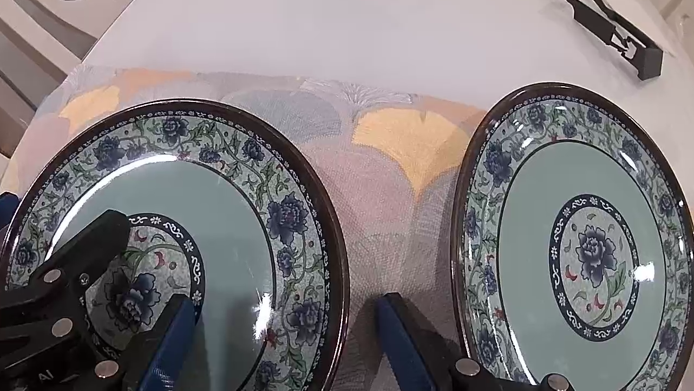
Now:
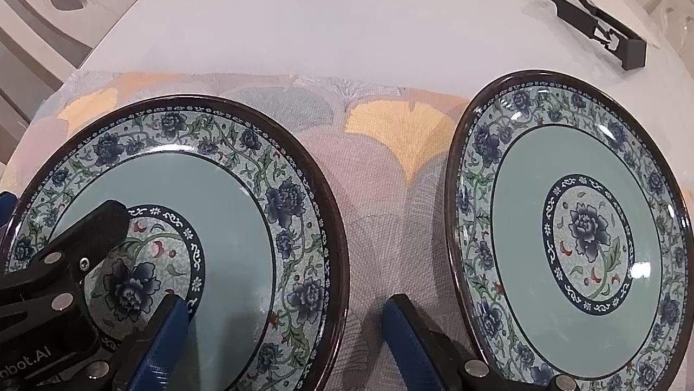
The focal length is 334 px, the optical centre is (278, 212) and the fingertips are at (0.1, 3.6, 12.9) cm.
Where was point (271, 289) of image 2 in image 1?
[271, 307]
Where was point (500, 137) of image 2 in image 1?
[512, 154]
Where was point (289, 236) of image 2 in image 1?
[290, 254]
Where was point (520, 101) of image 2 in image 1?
[535, 116]
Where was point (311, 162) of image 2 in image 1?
[313, 177]
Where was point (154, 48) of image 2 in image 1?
[158, 42]
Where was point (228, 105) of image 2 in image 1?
[230, 112]
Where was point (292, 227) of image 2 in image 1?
[294, 244]
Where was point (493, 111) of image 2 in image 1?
[507, 127]
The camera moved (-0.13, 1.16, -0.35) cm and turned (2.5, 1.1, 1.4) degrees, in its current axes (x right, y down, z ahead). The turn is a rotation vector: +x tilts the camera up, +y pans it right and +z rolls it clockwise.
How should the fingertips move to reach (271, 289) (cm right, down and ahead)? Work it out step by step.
Same point in image 1: (271, 307)
Lens distortion: small
With the camera's turn undone = (271, 307) rotated by (-2.5, -1.1, -1.4) degrees = (267, 323)
Shift in y = 323 − 289 = 34 px
Pixels from centre = 323 − 212 = 111 px
Depth = (focal length × move down − pixels from centre × move ahead) / shift = (334 × 1.16 − 111 × (-0.35)) / 34 = (387.44 − (-38.85)) / 34 = 426.29 / 34 = 12.5 cm
Right of the camera = (x − centre x) × depth / focal length = (271 − 278) × 12.5 / 334 = -0.3 cm
Down from the camera = (y − centre y) × depth / focal length = (289 − 212) × 12.5 / 334 = 2.9 cm
From the fingertips = (right, down, depth) − fingertips = (-0.3, 2.9, 12.5) − (0.1, 3.6, 12.9) = (-0.4, -0.7, -0.4) cm
Would closing now pinch that exact spot? yes
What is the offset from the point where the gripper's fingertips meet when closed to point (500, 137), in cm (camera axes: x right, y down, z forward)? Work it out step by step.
Same point in image 1: (512, 154)
Lens distortion: too large to triangulate
Depth ≈ 12.6 cm
Right of the camera ≈ 10.2 cm
Down from the camera ≈ -3.4 cm
From the fingertips = (right, down, depth) − fingertips = (10.2, -3.4, 12.6) − (0.1, 3.6, 12.9) = (10.1, -7.0, -0.3) cm
Would closing now pinch that exact spot? no
